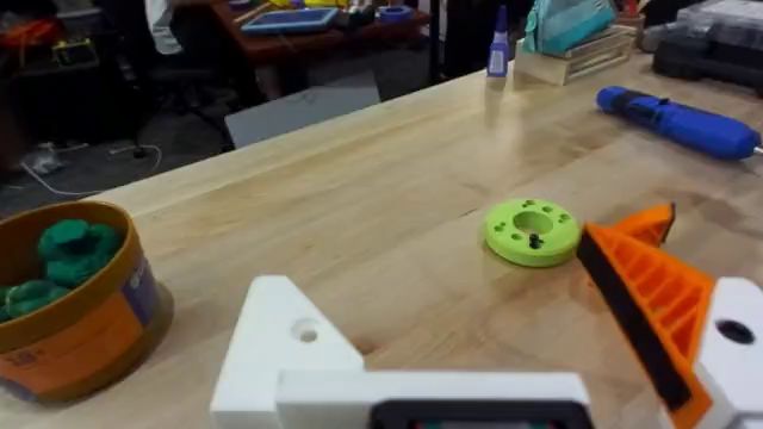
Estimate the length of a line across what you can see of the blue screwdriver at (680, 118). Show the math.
Real size: about 4.7 cm
Opposite edges: (674, 141), (685, 105)
Size in the image = sqrt((685 - 674)^2 + (141 - 105)^2) = 38 px
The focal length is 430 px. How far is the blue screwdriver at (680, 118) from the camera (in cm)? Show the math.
Distance = focal length * real size / size in the image = 430 * 4.7 / 38 = 53.2 cm
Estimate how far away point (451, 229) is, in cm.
45.8
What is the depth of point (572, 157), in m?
0.56
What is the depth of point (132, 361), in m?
0.34
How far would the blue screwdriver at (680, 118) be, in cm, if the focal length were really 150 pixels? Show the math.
Distance = focal length * real size / size in the image = 150 * 4.7 / 38 = 18.6 cm
